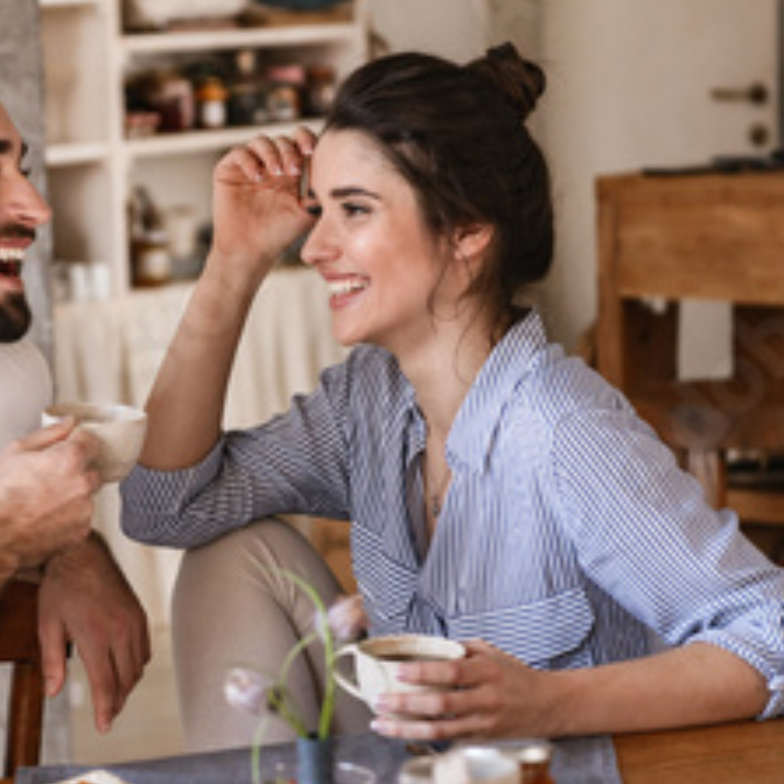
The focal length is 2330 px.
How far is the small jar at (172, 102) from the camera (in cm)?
581.2
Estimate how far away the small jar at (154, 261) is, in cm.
577.3
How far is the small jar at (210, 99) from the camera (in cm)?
585.2
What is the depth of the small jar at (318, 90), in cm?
608.6
